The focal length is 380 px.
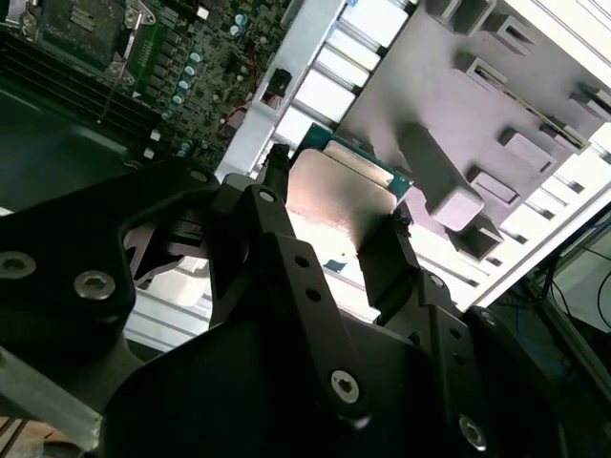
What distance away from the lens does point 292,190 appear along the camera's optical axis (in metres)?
0.14

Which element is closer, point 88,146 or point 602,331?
point 88,146

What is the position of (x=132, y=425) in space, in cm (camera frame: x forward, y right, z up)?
(5.1, -2.4, -2.7)

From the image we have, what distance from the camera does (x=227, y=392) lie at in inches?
2.43

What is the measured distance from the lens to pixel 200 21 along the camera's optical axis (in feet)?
1.00

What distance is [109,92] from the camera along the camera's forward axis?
334 mm

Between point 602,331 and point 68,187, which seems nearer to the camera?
point 68,187

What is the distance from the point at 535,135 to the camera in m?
0.37

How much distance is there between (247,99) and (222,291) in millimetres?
265

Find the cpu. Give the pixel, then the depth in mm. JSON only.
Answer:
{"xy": [339, 196], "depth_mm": 144}

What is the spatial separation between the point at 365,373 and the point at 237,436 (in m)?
0.02

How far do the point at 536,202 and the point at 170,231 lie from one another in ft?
1.42

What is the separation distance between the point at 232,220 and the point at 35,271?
51 mm

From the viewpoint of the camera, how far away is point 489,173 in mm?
389

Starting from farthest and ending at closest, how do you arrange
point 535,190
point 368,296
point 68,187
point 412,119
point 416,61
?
point 535,190, point 412,119, point 416,61, point 68,187, point 368,296

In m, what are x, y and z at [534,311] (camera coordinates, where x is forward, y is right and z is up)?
(1.153, 0.708, -0.259)

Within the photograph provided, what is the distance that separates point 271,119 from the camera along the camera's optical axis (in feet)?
0.65

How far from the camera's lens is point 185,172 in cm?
10.5
